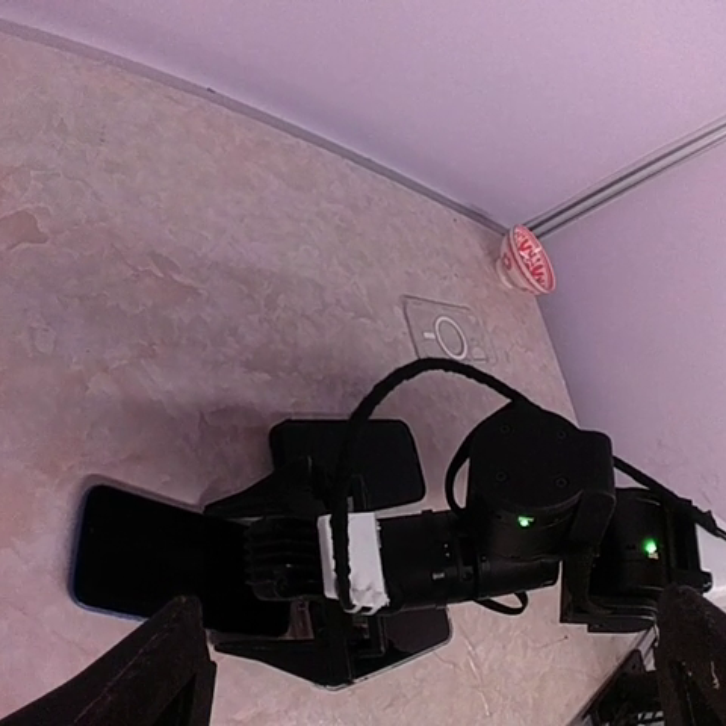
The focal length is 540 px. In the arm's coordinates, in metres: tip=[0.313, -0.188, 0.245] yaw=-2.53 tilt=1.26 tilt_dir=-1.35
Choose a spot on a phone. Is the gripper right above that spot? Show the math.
Phone: pixel (145, 551)
Going straight down, the gripper lands at: (94, 635)
Gap right in the picture ~ 0.020 m
Gap up in the picture ~ 0.054 m
Picture right, in the arm's axes = (cos(yaw), sin(yaw)) = (cos(-2.53), sin(-2.53)) = (-0.819, -0.574)
Picture up, in the arm's axes = (-sin(yaw), cos(yaw)) = (0.574, -0.819)
Move = gap right * picture right + gap up * picture up = 0.020 * (-0.819, -0.574) + 0.054 * (0.574, -0.819) = (0.015, -0.056) m
Target = tip + move = (0.313, -0.188) + (0.015, -0.056) = (0.328, -0.244) m
Length of the move = sqrt(0.015**2 + (-0.056)**2) = 0.058 m
Lined up (within 0.02 m)? 0.058 >= 0.02, so no
